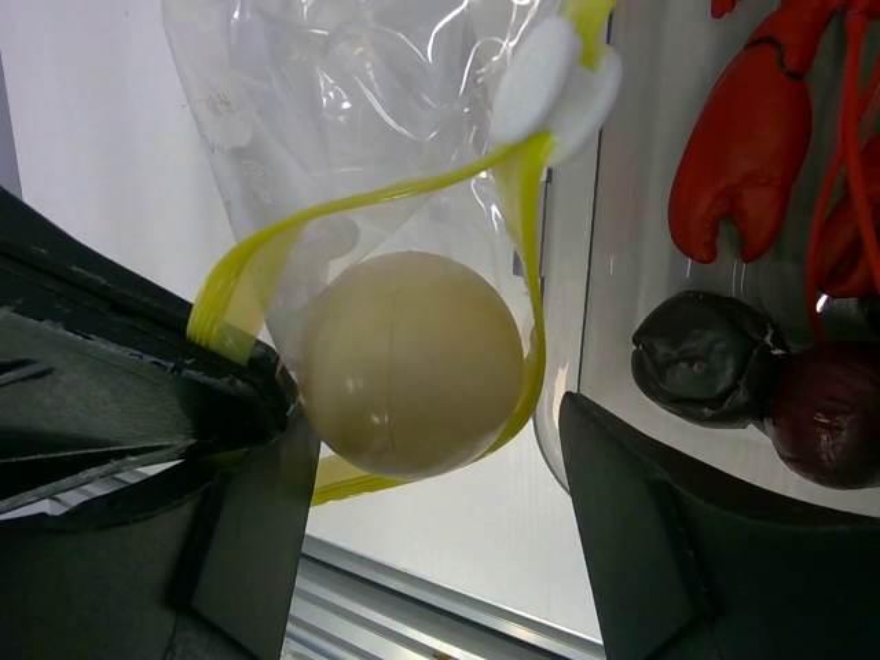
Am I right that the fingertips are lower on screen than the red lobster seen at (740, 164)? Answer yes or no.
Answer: Yes.
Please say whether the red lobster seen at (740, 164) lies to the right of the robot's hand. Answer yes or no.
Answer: yes
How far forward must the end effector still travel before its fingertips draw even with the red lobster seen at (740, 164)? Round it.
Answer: Something like 0.10 meters.
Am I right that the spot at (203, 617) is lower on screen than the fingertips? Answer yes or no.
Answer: Yes.
